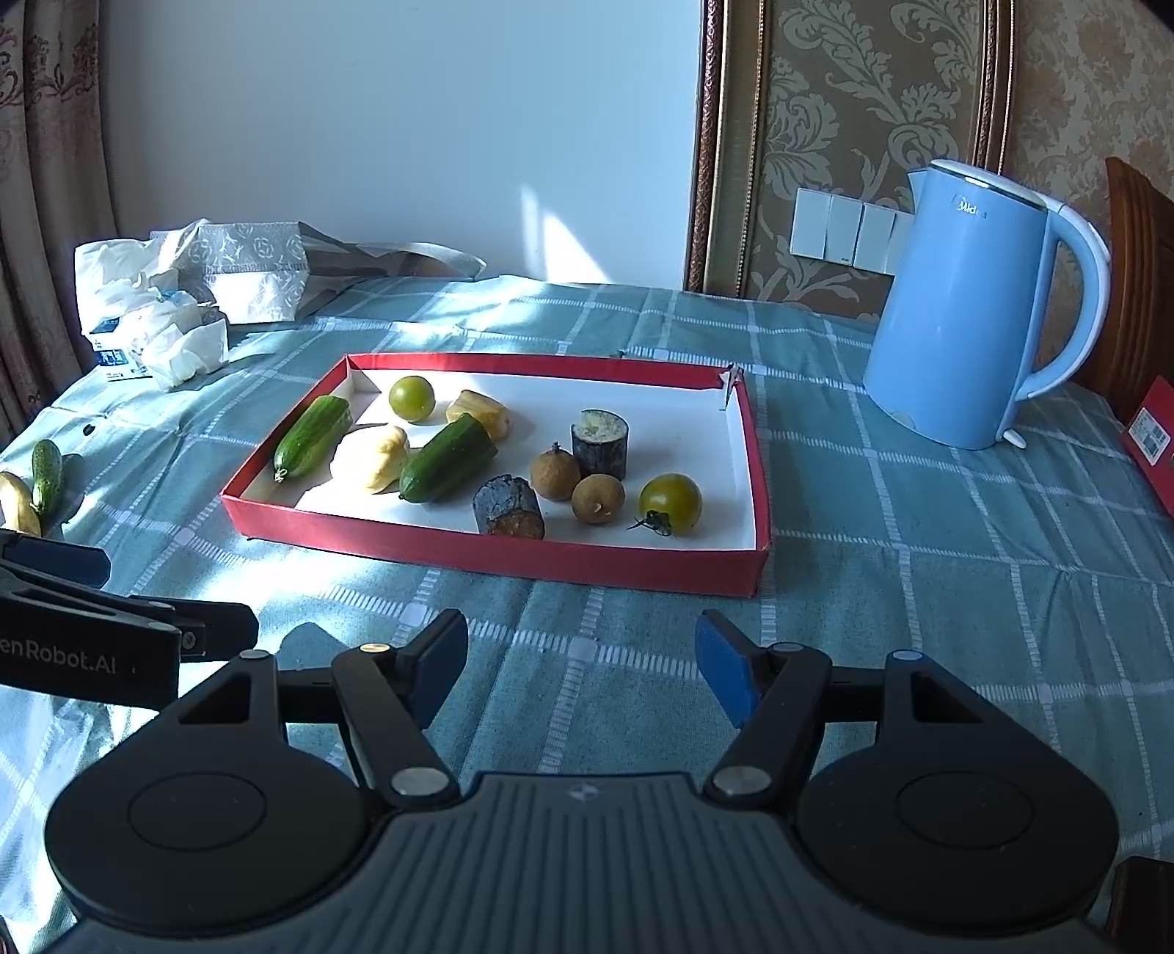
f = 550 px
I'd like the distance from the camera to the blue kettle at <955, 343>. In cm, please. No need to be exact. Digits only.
36

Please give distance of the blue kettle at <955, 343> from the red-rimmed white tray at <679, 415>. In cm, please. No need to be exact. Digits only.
24

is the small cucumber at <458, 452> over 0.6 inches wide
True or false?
true

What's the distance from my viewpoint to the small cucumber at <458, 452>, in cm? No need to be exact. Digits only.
32

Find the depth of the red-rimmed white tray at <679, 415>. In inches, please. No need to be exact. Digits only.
16

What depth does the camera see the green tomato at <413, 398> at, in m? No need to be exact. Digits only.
0.38

